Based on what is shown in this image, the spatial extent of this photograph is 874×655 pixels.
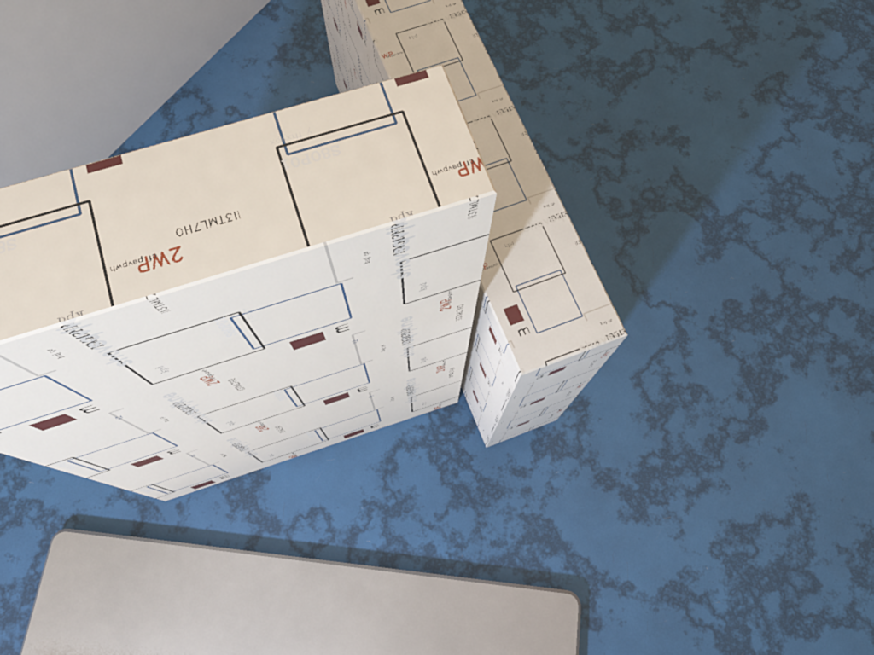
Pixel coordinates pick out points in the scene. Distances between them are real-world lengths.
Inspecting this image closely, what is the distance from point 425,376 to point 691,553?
0.218 metres

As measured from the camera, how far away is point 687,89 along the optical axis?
59.1 centimetres

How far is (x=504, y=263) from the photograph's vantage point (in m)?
0.335

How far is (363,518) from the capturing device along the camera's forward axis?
1.575ft

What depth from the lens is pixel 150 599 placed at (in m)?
0.451

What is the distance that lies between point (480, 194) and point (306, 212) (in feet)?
0.177

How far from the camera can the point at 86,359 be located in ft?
0.790

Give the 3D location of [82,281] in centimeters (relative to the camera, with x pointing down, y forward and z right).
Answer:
(-1.3, 21.8, -10.4)

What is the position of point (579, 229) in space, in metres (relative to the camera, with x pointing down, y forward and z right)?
(-0.073, 0.549, 0.106)

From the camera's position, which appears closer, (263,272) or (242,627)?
(263,272)

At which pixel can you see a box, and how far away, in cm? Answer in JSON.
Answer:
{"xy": [243, 289], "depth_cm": 23.2}

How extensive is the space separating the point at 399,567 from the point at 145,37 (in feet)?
1.327

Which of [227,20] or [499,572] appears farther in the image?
[227,20]

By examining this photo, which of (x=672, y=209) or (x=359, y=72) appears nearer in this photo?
(x=359, y=72)

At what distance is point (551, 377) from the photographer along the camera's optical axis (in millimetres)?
350

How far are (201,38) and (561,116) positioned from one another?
28.5 cm

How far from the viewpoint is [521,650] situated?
0.445 m

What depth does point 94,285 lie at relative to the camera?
21.7 centimetres
